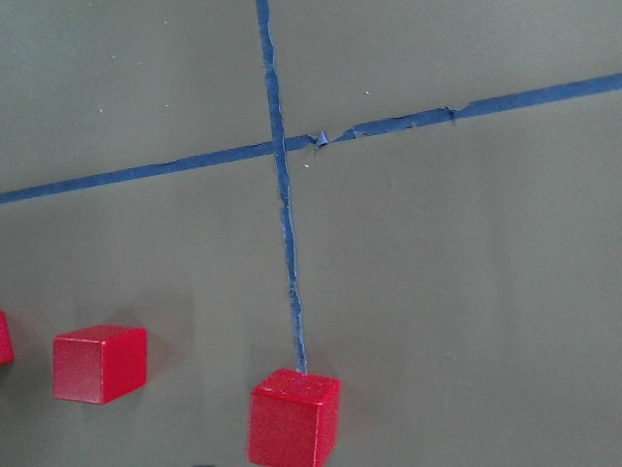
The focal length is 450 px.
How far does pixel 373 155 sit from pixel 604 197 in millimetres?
149

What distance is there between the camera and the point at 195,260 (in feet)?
1.196

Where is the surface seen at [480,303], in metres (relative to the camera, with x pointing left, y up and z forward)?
(-0.113, -0.048, 0.301)

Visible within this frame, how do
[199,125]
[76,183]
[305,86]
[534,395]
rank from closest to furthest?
[534,395] < [305,86] < [199,125] < [76,183]

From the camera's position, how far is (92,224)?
1.296ft

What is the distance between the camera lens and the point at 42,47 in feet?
1.356

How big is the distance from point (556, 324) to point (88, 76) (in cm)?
42.0

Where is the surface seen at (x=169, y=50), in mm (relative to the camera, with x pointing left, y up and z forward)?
(119, 151, 373)

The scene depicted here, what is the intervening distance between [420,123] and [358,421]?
217 millimetres

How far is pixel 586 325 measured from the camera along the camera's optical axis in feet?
0.928

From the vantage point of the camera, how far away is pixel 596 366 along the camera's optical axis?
281 millimetres

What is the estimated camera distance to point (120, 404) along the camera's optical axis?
0.385 m

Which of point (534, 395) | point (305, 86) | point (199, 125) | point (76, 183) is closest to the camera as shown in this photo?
point (534, 395)

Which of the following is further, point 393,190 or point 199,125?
point 199,125

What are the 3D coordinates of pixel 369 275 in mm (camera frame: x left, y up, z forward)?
(-41, -31, 323)

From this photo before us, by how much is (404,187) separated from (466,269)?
0.229 ft

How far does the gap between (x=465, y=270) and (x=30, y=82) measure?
41.7 centimetres

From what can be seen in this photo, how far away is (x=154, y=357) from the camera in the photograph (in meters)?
0.375

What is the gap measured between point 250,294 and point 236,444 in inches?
4.65

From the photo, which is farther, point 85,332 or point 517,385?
point 85,332

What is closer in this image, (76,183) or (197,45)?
(197,45)

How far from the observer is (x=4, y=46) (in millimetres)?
427

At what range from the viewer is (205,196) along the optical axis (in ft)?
1.190
